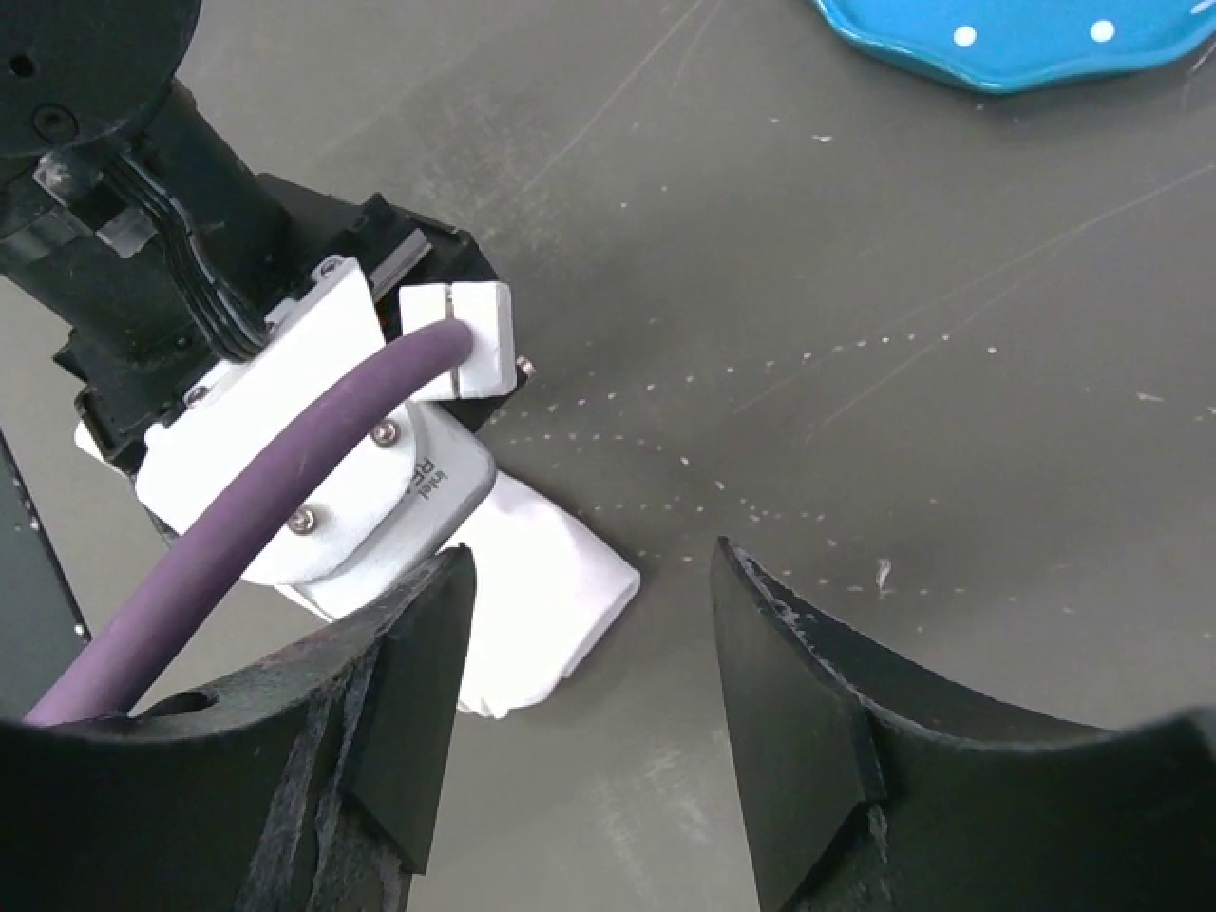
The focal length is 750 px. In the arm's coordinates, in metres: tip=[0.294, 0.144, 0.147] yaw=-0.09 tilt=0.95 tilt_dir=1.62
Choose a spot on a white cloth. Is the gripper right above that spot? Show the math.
White cloth: at (555, 588)
Going straight down, the gripper lands at: (659, 538)
Error right in the picture ≈ -0.037 m
Error up in the picture ≈ -0.018 m
Picture right, in the arm's axes = (cos(yaw), sin(yaw)) = (cos(-0.09), sin(-0.09)) = (0.996, -0.090)
Picture up, in the arm's axes = (-sin(yaw), cos(yaw)) = (0.090, 0.996)
Move = error right · picture right + error up · picture up = -0.037 · (0.996, -0.090) + (-0.018) · (0.090, 0.996) = (-0.038, -0.015) m
New position = tip + move = (0.294, 0.144) + (-0.038, -0.015) = (0.256, 0.129) m
Distance to move = √((-0.038)² + (-0.015)²) = 0.041 m
Lined up (within 0.02 m)? 0.041 ≥ 0.02, so no
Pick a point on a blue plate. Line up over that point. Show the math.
Blue plate: at (990, 46)
Going straight down, the gripper lands at: (659, 538)
Error right in the picture ≈ 0.115 m
Error up in the picture ≈ 0.170 m
Picture right, in the arm's axes = (cos(yaw), sin(yaw)) = (cos(-0.09), sin(-0.09)) = (0.996, -0.090)
Picture up, in the arm's axes = (-sin(yaw), cos(yaw)) = (0.090, 0.996)
Move = error right · picture right + error up · picture up = 0.115 · (0.996, -0.090) + 0.170 · (0.090, 0.996) = (0.130, 0.159) m
New position = tip + move = (0.294, 0.144) + (0.130, 0.159) = (0.424, 0.303) m
Distance to move = √(0.130² + 0.159²) = 0.205 m
Lined up already (within 0.02 m)? 0.205 ≥ 0.02, so no
